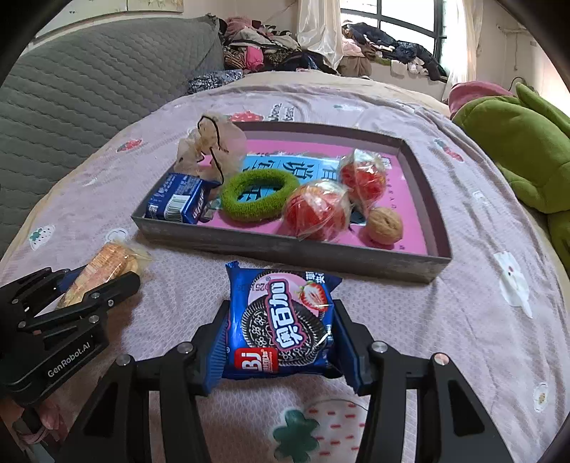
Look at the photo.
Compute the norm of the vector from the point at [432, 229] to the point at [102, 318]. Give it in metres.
0.274 m
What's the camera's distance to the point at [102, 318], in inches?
3.6 in
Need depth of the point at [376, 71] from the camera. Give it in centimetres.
164.9 cm
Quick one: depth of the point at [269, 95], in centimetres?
51.7 cm
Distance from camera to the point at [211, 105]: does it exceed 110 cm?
no
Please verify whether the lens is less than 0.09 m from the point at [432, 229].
no
